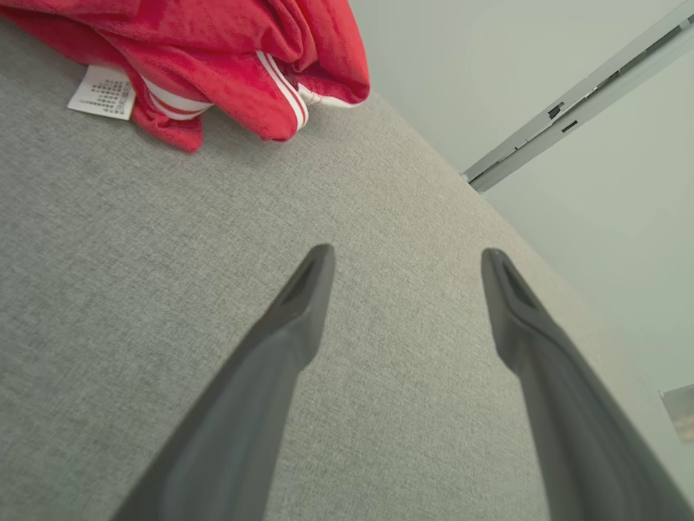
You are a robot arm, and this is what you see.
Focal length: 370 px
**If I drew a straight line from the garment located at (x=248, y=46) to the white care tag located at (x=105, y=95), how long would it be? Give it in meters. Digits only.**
0.074

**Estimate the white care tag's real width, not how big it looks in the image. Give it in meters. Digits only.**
0.027

